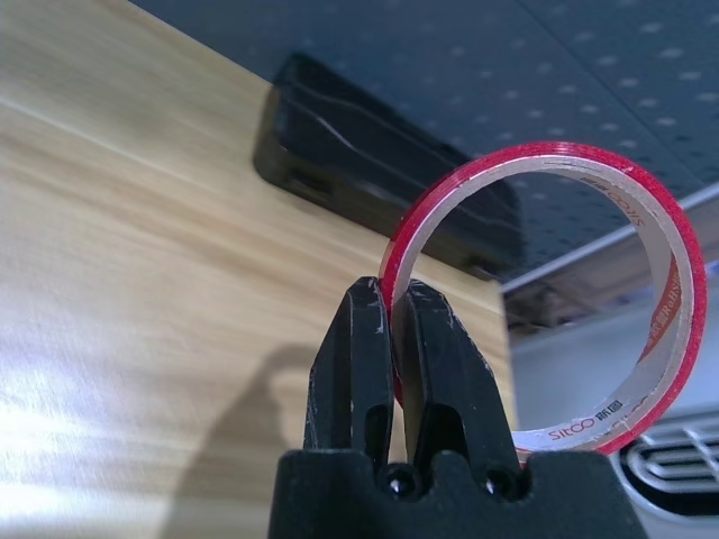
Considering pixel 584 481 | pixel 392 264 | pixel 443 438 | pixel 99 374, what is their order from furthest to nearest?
1. pixel 99 374
2. pixel 392 264
3. pixel 443 438
4. pixel 584 481

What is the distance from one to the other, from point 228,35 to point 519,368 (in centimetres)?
61.9

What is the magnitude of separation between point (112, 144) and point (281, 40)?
0.114 meters

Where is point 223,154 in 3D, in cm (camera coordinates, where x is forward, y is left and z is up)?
(24.0, 7.1, 6.1)

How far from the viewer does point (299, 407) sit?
0.656 feet

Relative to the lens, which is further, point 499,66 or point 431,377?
point 499,66

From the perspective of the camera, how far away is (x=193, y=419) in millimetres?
172

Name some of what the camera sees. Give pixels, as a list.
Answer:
- glossy red tape ring [688,264]

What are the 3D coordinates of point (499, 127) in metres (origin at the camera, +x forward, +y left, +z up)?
(0.306, -0.100, 0.096)

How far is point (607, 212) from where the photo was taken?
37.8cm

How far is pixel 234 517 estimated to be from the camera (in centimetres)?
16.5

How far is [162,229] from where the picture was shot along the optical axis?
0.660 feet

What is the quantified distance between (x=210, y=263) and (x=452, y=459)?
0.166 m

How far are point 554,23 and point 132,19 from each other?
0.759 feet

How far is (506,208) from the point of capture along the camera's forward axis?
1.050 ft

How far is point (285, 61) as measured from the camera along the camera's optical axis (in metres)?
0.268

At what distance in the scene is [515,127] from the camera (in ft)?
0.999

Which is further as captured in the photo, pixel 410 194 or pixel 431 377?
pixel 410 194
